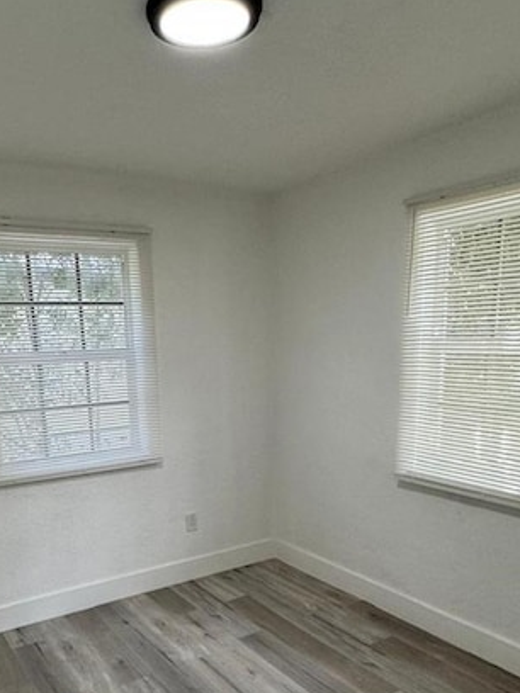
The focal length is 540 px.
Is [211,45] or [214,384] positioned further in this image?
[214,384]

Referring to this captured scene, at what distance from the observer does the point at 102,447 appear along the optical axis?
2974mm

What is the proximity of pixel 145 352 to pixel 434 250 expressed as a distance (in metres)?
1.56

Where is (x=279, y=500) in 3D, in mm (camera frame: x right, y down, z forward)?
(118, 1084, 3614)

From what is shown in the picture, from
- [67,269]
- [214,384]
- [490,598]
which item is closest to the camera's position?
[490,598]

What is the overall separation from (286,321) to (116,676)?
2287mm

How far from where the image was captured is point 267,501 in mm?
3654

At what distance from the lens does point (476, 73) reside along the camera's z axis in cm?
223

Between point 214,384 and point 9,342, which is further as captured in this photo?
point 214,384

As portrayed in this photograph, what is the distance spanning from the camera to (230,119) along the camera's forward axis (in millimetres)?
2429

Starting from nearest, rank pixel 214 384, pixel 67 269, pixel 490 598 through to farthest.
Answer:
pixel 490 598 < pixel 67 269 < pixel 214 384

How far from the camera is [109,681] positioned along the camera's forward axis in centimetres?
212

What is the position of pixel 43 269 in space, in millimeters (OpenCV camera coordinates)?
(-1131, -361, 2818)

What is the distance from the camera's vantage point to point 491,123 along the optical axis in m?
2.58

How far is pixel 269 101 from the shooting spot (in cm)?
228

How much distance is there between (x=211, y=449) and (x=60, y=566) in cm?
117

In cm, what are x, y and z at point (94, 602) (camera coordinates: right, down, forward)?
(-97, 150, 283)

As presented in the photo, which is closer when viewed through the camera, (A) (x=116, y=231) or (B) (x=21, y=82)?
(B) (x=21, y=82)

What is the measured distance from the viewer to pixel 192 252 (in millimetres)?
3336

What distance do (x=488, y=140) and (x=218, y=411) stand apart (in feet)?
6.24

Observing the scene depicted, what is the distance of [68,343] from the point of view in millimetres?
2867

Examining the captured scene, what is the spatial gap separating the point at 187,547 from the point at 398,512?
1313 mm

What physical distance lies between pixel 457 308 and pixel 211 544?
2.00 meters
